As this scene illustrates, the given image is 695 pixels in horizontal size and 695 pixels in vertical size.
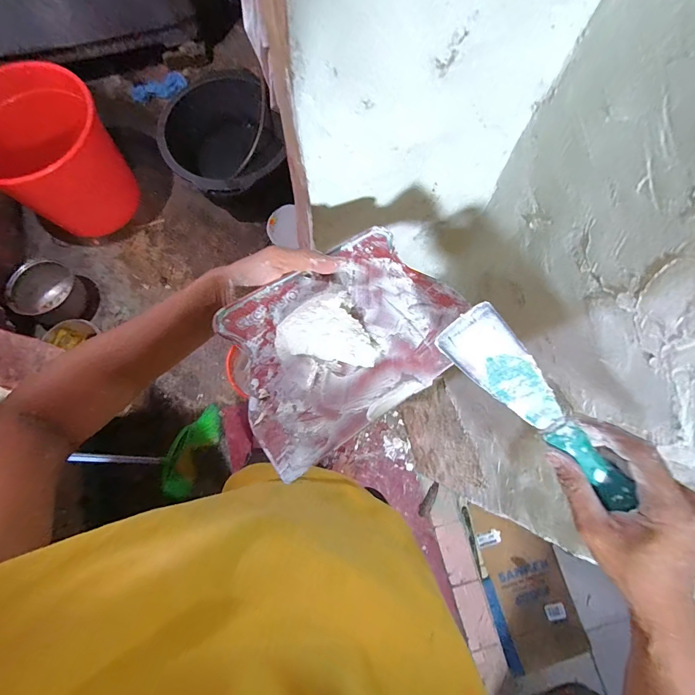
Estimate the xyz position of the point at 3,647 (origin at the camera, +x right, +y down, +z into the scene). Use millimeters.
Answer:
(-143, 124, 148)

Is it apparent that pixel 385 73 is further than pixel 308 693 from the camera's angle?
Yes

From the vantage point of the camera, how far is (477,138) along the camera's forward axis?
0.36m

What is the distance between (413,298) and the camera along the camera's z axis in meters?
0.32

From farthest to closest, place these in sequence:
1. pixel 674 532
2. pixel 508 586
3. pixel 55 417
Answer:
pixel 508 586 > pixel 55 417 > pixel 674 532

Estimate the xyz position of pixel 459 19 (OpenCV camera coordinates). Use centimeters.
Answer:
(7.1, -20.8, 23.1)

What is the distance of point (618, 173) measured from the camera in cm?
28.4

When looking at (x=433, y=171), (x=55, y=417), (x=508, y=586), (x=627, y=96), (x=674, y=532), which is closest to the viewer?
(x=674, y=532)

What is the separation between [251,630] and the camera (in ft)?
0.67

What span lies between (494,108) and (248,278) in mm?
267

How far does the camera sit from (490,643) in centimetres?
127.8

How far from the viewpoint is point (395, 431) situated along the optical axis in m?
1.40

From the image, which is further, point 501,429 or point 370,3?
point 501,429

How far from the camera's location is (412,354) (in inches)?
11.99

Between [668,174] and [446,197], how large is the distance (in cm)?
21.9

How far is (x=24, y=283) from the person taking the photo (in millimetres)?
1337

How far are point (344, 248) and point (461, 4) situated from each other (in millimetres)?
177

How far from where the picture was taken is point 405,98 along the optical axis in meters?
0.28

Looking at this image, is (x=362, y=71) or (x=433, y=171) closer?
(x=362, y=71)

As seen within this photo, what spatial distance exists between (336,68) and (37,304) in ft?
5.39

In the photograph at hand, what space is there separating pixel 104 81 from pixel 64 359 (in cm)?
202.8

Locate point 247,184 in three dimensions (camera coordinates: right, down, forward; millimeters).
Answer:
(-422, -682, 1505)

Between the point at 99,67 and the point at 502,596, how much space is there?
278.1 cm
